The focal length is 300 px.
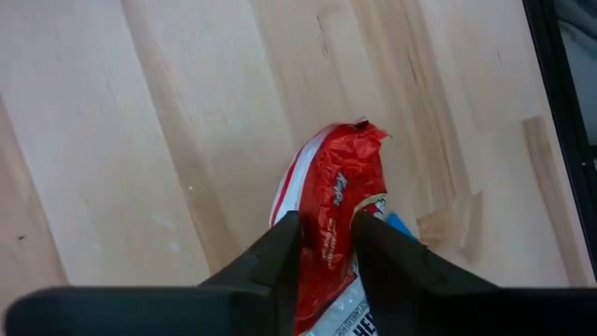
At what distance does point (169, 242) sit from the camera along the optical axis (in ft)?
0.35

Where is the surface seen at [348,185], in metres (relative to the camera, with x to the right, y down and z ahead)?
(0.016, 0.005, 0.102)

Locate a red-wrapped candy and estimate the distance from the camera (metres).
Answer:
(328, 224), 0.097 metres

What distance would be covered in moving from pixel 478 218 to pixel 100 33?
175 mm

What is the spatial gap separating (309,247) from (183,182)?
5.1 centimetres

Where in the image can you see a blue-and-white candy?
[403, 227]

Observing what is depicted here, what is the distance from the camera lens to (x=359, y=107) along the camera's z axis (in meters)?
0.13

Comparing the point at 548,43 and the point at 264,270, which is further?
the point at 548,43

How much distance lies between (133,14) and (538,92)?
0.19 metres

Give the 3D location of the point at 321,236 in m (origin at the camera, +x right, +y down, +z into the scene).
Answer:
(0.006, 0.021, 0.096)

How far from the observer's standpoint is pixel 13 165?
0.316ft

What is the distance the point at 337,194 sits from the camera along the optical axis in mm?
100

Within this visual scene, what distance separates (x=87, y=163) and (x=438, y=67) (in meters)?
0.15

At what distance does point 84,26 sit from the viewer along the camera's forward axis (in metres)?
0.10

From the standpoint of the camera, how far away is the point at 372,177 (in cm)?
10.7

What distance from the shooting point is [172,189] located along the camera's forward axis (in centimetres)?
10.9

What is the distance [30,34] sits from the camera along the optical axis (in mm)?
98

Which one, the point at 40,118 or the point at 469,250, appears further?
the point at 469,250

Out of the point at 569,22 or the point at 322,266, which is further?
the point at 569,22
